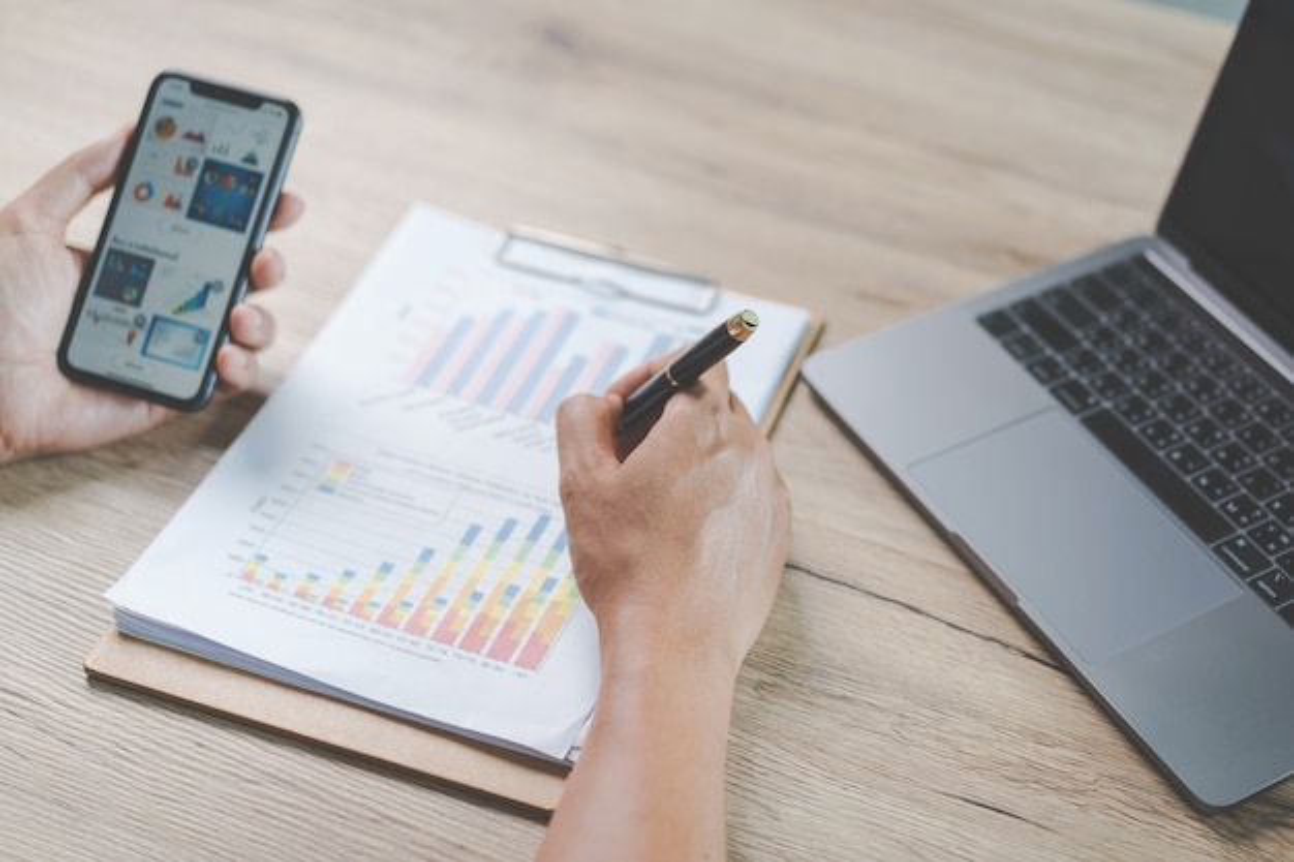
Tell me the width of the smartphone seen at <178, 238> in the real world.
6.6cm.

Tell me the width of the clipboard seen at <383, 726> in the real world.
23.4cm.

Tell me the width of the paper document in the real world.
18.9cm.

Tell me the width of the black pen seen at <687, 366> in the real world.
1.3cm.

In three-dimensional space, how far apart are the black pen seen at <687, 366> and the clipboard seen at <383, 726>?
18.5cm.

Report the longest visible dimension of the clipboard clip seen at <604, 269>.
10.7cm.

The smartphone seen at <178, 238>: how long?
14.2cm.

